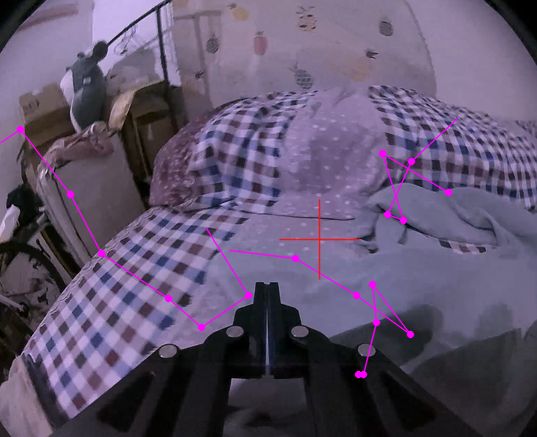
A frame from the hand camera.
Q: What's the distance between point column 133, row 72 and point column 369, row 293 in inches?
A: 53.2 inches.
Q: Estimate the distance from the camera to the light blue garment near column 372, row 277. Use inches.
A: 9.0 inches.
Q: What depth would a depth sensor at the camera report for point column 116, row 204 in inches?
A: 29.4 inches.
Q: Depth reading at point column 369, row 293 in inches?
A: 8.5 inches.
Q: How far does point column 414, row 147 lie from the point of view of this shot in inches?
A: 13.5 inches.
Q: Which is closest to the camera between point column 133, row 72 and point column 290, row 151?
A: Point column 290, row 151.
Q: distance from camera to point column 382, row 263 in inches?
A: 9.2 inches.
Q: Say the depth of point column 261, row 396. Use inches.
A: 6.0 inches.
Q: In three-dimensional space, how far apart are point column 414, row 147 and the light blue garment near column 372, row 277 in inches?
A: 11.7 inches.
